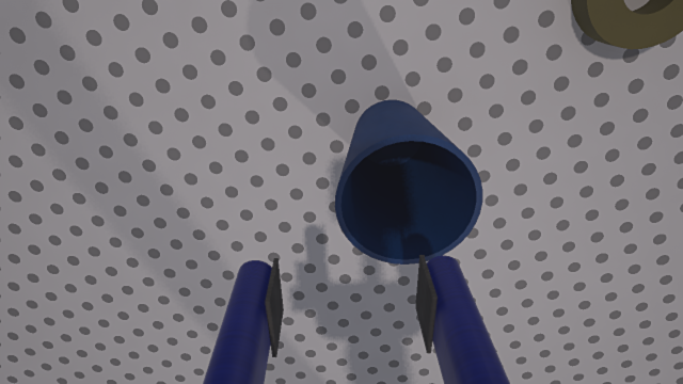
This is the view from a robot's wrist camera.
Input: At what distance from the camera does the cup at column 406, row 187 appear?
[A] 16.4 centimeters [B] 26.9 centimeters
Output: B
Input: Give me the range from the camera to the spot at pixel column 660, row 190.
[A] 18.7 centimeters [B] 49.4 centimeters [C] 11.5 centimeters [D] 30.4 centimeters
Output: D
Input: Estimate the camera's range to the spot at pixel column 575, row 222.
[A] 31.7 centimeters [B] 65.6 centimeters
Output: A
